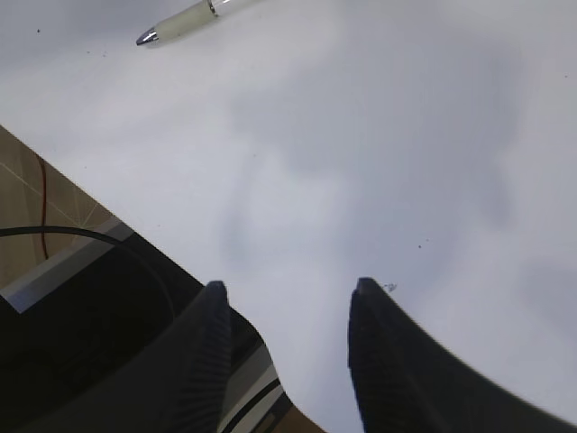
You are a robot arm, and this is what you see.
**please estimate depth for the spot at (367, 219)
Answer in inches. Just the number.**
10.5

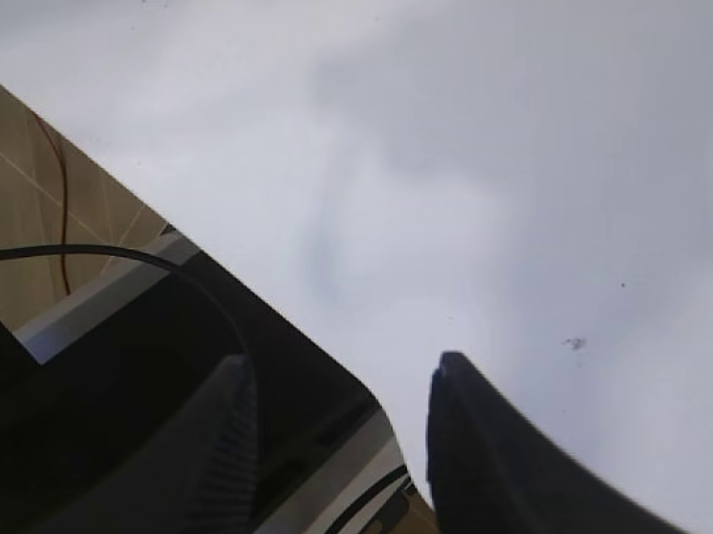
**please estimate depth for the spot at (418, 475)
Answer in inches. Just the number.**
11.3

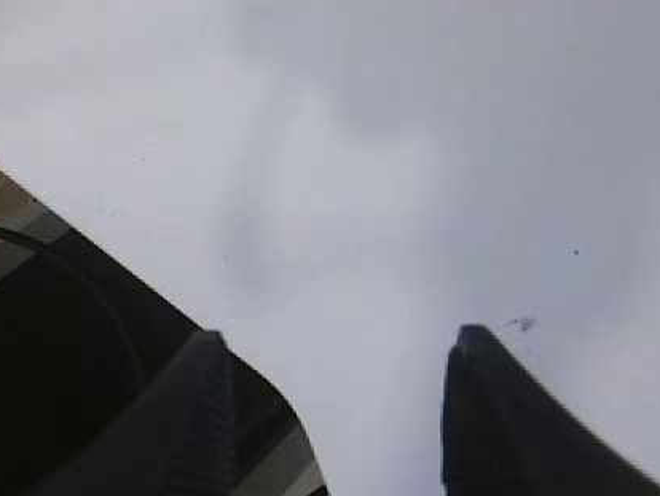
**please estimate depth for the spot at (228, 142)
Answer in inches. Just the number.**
11.0

